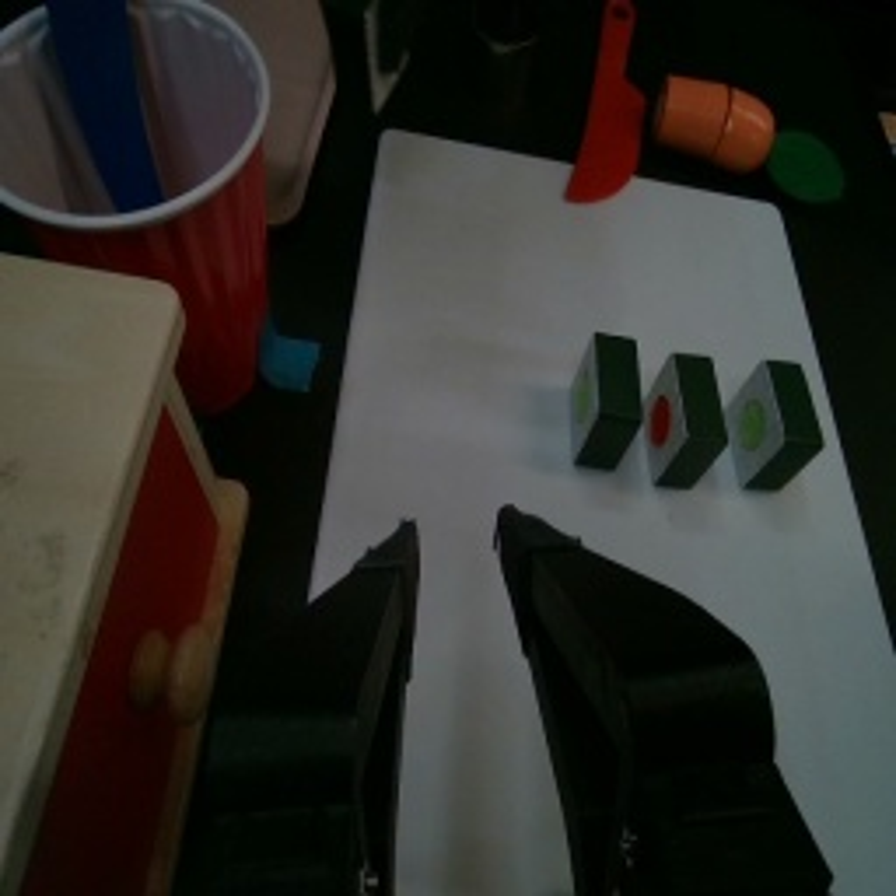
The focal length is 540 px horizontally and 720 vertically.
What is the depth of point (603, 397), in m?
0.232
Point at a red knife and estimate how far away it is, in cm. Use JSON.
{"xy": [607, 106], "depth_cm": 35.9}
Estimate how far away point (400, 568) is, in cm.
11.2
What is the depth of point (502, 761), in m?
0.207
